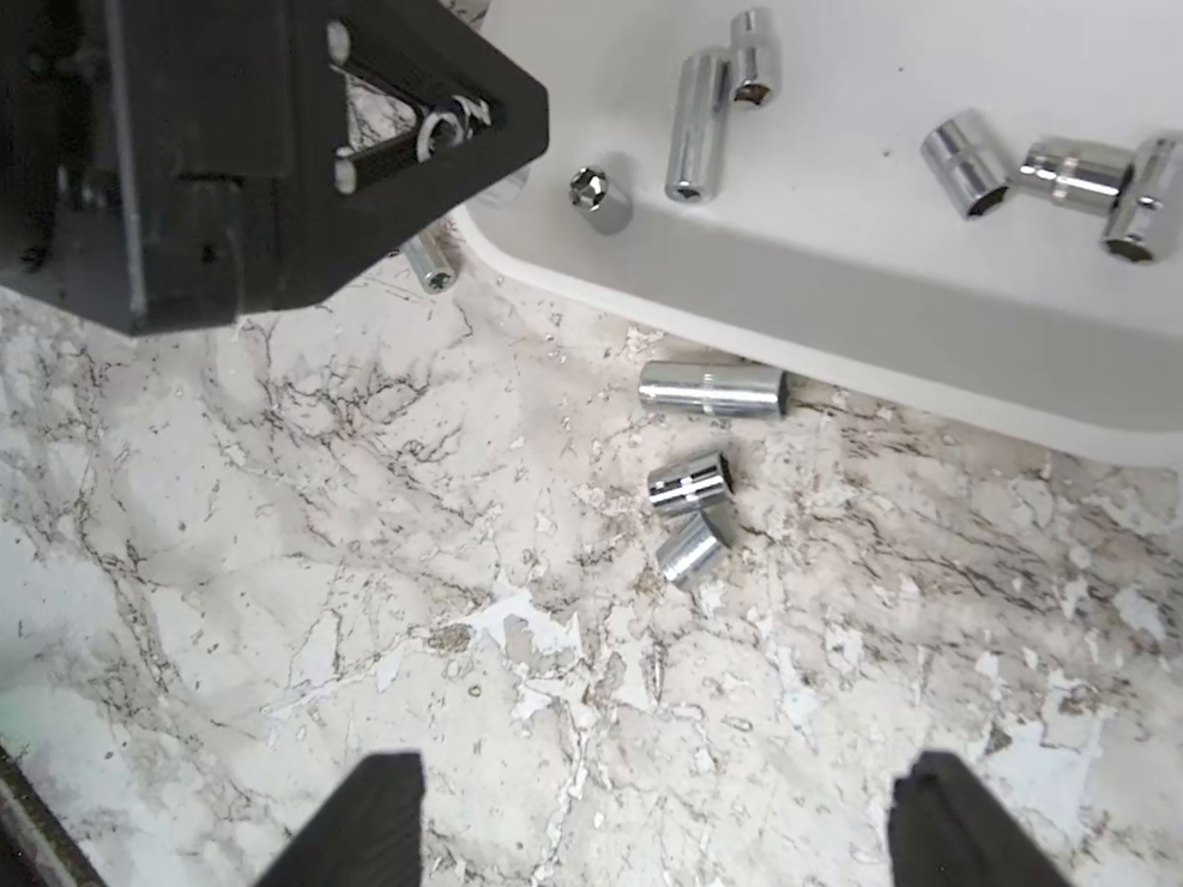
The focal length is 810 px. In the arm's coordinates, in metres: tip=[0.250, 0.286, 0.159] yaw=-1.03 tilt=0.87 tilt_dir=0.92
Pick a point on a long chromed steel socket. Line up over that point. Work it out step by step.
Long chromed steel socket: pixel (737, 391)
Where the gripper would land: (853, 712)
Gap right in the image: about -0.026 m
Gap up in the image: about 0.087 m
Image right, in the arm's axes = (cos(yaw), sin(yaw)) = (cos(-1.03), sin(-1.03)) = (0.515, -0.857)
Image up, in the arm's axes = (-sin(yaw), cos(yaw)) = (0.857, 0.515)
Move = gap right * image right + gap up * image up = -0.026 * (0.515, -0.857) + 0.087 * (0.857, 0.515) = (0.061, 0.067) m
New position = tip + move = (0.250, 0.286) + (0.061, 0.067) = (0.311, 0.353) m
Length of the move = sqrt(0.061^2 + 0.067^2) = 0.091 m
Lined up already (within 0.02 m)? 0.091 >= 0.02, so no
